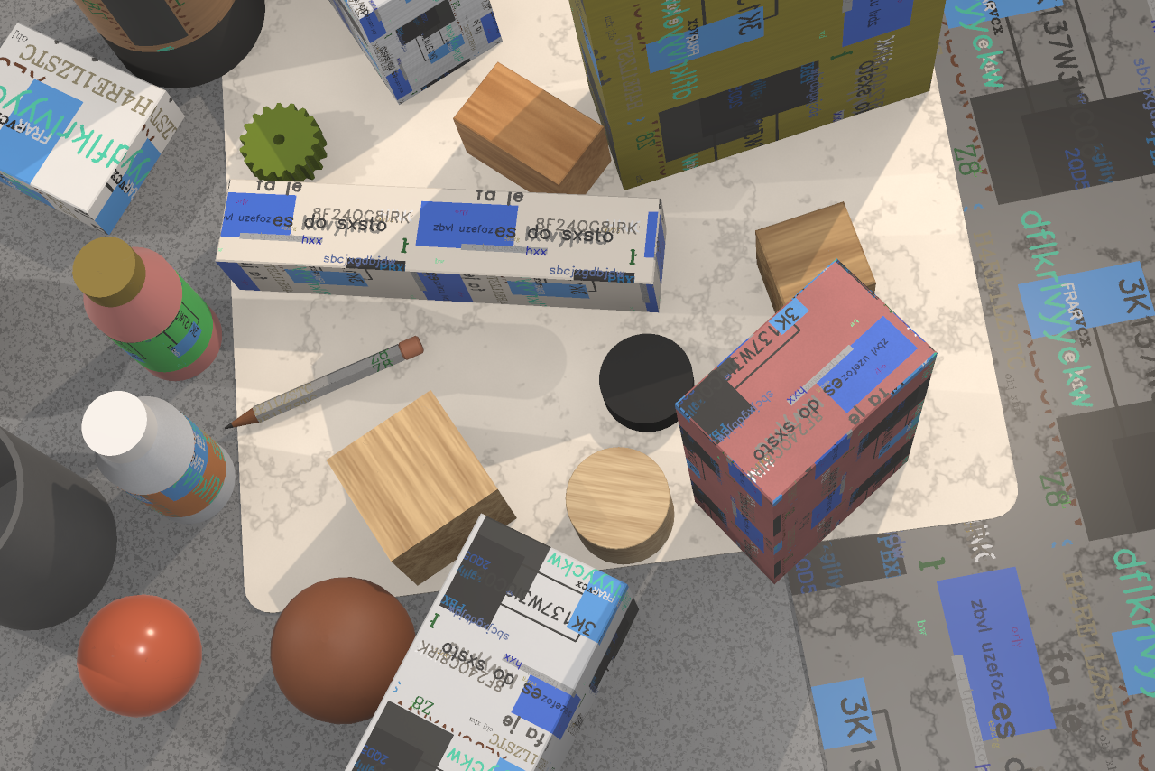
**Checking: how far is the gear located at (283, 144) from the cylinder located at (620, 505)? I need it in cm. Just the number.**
26.8

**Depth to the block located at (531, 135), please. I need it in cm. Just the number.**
81.5

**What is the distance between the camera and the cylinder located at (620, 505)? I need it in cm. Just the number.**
75.8

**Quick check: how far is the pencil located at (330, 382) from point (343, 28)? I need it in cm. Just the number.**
20.5

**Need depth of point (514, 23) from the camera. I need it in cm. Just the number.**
88.2

